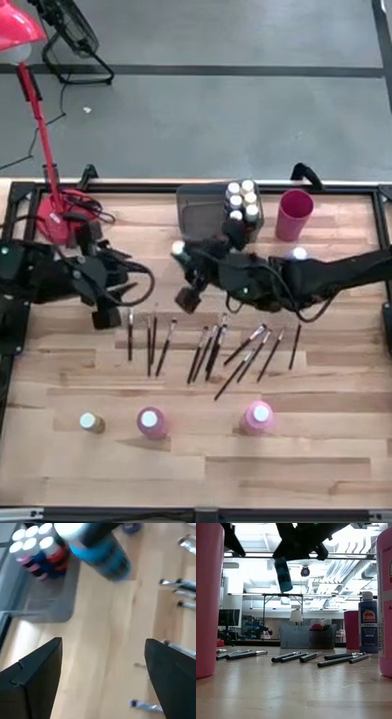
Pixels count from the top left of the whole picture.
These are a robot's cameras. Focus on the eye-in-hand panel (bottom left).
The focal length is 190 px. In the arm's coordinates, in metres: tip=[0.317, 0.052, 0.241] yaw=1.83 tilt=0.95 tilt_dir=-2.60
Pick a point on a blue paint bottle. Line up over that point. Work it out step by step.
Blue paint bottle: pixel (102, 551)
Spot straight below the gripper: (147, 702)
Gap right in the image ≈ 0.003 m
Gap up in the image ≈ 0.077 m
Image right, in the arm's axes = (cos(yaw), sin(yaw)) = (cos(1.83), sin(1.83)) = (-0.256, 0.967)
Image up, in the arm's axes = (-sin(yaw), cos(yaw)) = (-0.967, -0.256)
Move = gap right × image right + gap up × image up = 0.003 × (-0.256, 0.967) + 0.077 × (-0.967, -0.256) = (-0.075, -0.017) m
Target = tip + move = (0.317, 0.052) + (-0.075, -0.017) = (0.242, 0.035) m
Length of the move = √((-0.075)² + (-0.017)²) = 0.077 m
Lined up before moving (within 0.02 m)? 0.077 ≥ 0.02, so no
